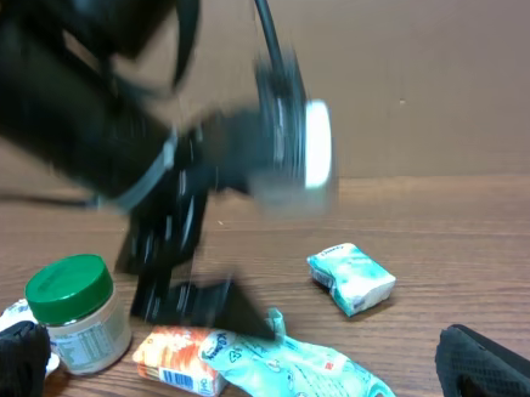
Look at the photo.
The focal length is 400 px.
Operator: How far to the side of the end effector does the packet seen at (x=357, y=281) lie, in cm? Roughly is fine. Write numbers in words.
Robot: nine centimetres right
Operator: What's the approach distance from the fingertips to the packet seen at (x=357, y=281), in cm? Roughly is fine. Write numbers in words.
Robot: twenty-one centimetres
